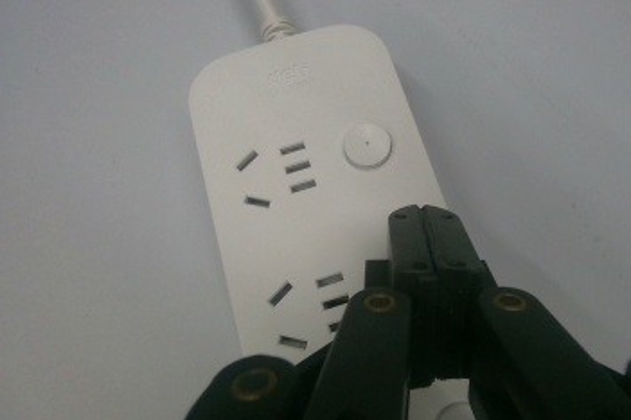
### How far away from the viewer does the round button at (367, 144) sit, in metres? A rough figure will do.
0.12 m

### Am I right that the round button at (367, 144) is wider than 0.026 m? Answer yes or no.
No

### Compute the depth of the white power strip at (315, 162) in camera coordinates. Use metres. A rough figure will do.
0.12 m

